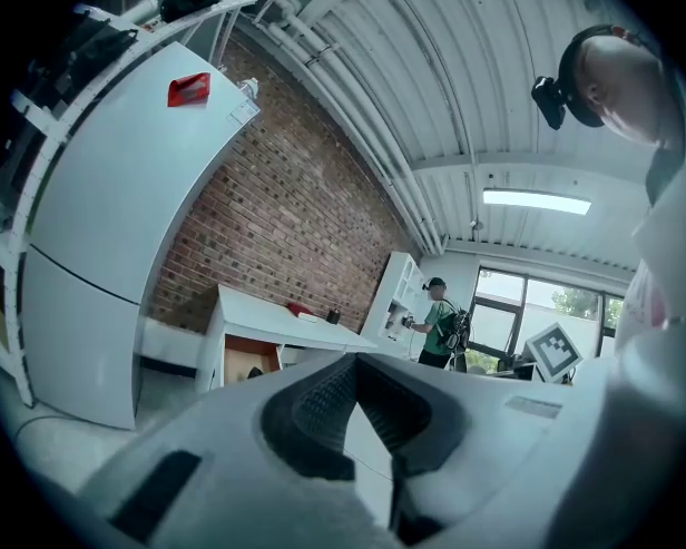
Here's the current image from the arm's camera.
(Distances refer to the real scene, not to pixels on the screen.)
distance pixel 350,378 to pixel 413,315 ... 3.06 meters
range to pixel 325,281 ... 1.68 meters
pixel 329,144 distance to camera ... 1.36 meters
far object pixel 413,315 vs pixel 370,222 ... pixel 413,315
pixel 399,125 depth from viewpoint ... 1.40 meters
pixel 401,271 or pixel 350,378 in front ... pixel 350,378
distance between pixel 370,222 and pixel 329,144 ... 0.99 meters
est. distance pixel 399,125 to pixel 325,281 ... 1.90 meters
